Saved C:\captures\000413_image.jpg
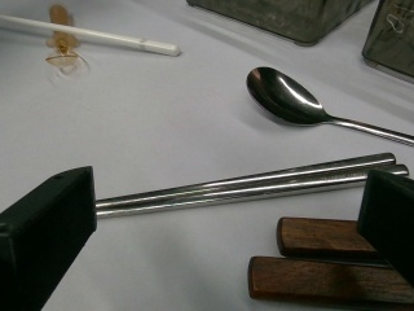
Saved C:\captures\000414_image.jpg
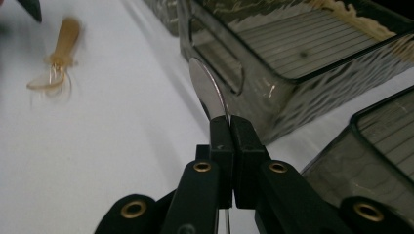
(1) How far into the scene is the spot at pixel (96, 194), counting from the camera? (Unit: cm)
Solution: 14.9 centimeters
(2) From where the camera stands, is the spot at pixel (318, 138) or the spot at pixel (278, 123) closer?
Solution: the spot at pixel (278, 123)
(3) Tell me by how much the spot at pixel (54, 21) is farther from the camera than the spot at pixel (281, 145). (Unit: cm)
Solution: 10.7 centimeters
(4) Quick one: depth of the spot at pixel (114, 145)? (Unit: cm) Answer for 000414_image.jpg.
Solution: 17.3 centimeters
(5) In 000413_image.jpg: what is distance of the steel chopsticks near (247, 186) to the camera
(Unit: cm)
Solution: 14.2 centimeters
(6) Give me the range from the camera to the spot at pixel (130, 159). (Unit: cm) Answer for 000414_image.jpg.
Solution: 16.5 centimeters
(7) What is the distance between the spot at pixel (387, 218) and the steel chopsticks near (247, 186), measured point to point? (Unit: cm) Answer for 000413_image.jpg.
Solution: 7.0 centimeters
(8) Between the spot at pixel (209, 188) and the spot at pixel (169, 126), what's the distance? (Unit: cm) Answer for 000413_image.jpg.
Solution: 5.6 centimeters
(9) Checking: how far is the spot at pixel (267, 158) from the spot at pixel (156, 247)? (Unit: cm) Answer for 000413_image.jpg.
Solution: 7.3 centimeters
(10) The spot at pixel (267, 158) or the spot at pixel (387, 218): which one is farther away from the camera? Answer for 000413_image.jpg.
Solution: the spot at pixel (267, 158)
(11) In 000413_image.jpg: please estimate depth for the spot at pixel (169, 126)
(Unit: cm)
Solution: 18.0 centimeters
